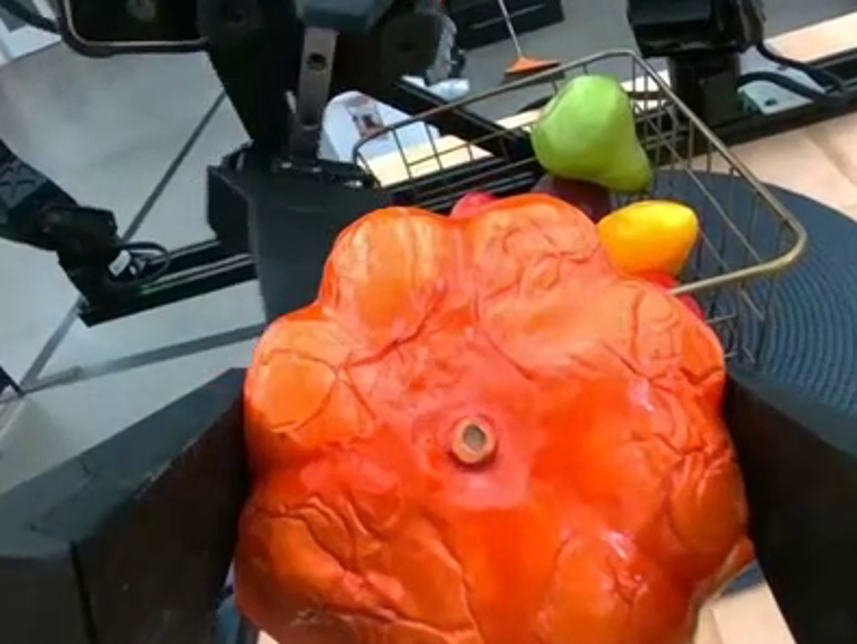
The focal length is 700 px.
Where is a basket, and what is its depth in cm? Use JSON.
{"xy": [431, 164], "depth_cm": 68.6}
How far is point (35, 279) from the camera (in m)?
2.855
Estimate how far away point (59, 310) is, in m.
2.579
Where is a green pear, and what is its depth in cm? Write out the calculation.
Pixel: (586, 142)
Opposite edges: (568, 81), (599, 183)
Span in pixels = √((599 − 568)² + (183 − 81)²) = 107 px
Real span ≈ 7.3 cm
Distance from the camera = focal length × real span / span in pixels = 700 × 7.3 / 107 = 47.8 cm
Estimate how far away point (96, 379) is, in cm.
213.2
